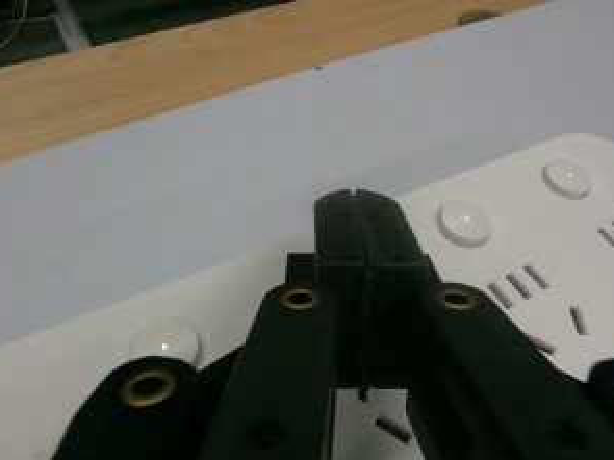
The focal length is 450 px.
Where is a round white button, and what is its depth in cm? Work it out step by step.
Location: (567, 177)
Edges: (544, 180), (592, 180)
Size in the image = 592 - 544 = 48 px
Actual size ≈ 1.6 cm
Depth = focal length × actual size / size in the image = 450 × 1.6 / 48 = 15.0 cm
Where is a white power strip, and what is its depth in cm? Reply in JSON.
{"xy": [558, 227], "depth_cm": 13.0}
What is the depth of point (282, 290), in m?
0.077
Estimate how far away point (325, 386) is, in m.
0.057
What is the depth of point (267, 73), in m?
0.252
